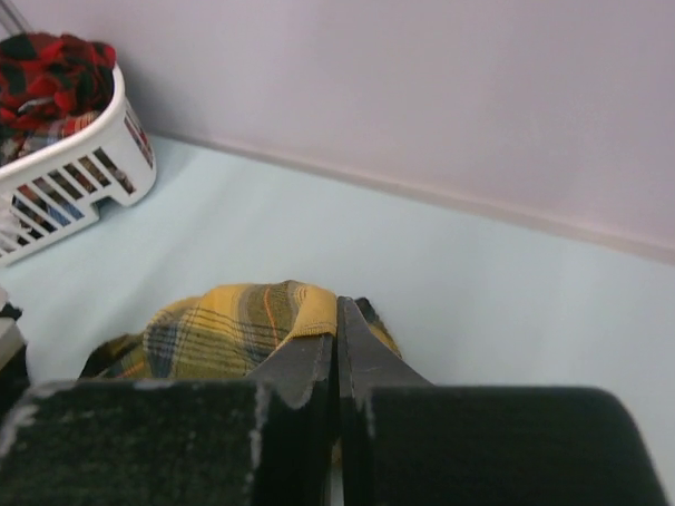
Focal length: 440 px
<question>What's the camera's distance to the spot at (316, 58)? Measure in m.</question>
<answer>Looks like 0.526 m.</answer>
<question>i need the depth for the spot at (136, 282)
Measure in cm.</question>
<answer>The spot at (136, 282) sits about 61.4 cm away.</answer>
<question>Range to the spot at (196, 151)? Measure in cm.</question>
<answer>It's about 77.1 cm away.</answer>
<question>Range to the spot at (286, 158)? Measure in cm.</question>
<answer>I'd estimate 70.5 cm.</answer>
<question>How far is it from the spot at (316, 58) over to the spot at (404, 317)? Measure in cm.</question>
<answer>roughly 33.0 cm</answer>
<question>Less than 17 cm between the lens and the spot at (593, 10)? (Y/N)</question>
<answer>N</answer>
